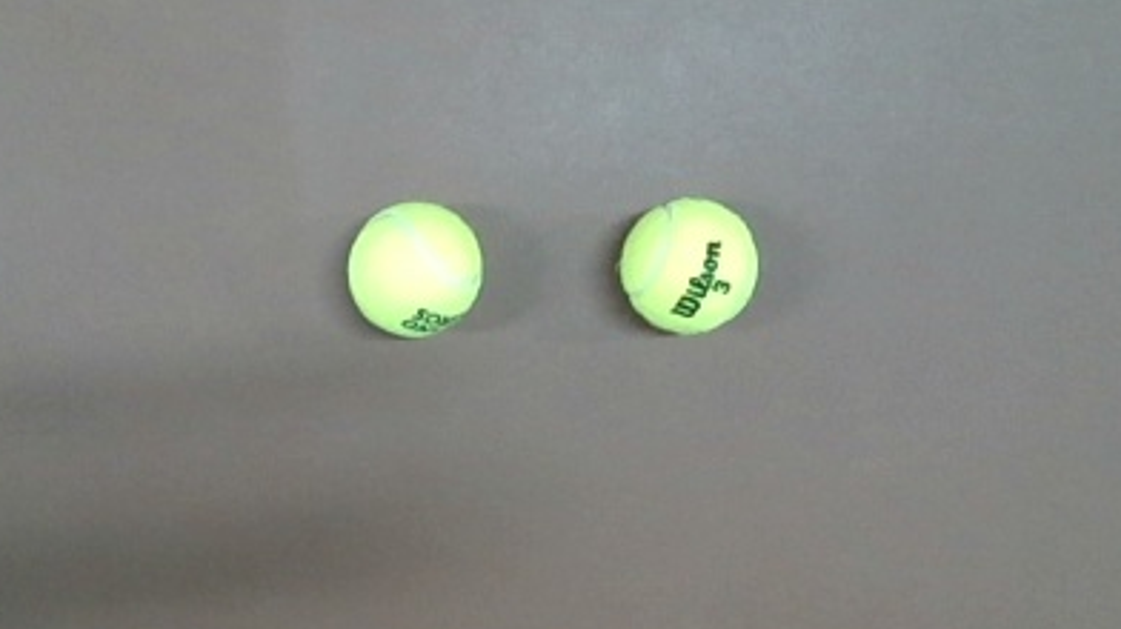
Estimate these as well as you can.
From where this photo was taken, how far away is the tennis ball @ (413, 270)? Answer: 534 mm
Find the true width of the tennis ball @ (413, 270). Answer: 65 mm
